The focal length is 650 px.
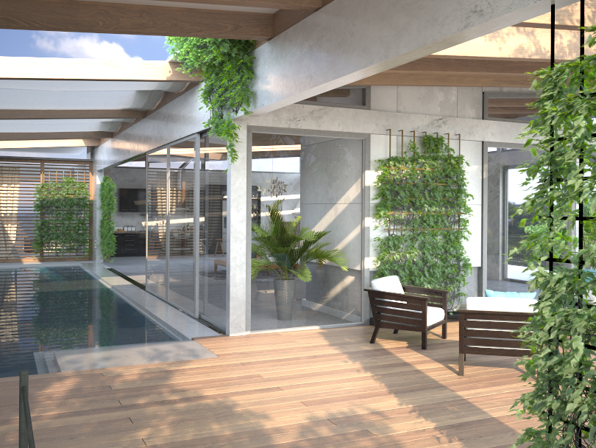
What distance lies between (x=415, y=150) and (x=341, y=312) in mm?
2471

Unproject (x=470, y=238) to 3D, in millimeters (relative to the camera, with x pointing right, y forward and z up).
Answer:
(2607, 9790, -217)

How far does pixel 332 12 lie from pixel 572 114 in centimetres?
295

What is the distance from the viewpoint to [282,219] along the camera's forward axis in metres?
8.54

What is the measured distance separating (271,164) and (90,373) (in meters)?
3.45

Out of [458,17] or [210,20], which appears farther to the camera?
[210,20]

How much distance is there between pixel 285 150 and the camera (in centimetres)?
854

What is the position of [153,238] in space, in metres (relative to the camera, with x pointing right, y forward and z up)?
(-2.72, 12.40, -0.27)

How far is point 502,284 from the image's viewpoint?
10098 mm

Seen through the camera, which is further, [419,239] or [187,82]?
[187,82]

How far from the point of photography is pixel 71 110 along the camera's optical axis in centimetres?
1260

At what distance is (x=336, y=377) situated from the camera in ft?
20.4

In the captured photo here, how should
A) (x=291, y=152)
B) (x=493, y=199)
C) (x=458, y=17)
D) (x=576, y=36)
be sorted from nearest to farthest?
(x=458, y=17), (x=576, y=36), (x=291, y=152), (x=493, y=199)

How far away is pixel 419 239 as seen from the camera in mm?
9051

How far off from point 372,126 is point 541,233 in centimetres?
566

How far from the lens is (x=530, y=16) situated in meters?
3.70

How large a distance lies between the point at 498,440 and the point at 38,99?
949 cm

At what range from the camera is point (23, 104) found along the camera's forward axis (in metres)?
11.3

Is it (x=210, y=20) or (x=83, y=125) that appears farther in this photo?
(x=83, y=125)

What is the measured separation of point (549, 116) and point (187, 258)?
24.5 ft

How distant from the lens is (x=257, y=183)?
27.5 ft

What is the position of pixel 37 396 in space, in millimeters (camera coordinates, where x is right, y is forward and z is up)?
(-2196, 5605, -1447)

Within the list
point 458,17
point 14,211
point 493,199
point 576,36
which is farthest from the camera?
point 14,211
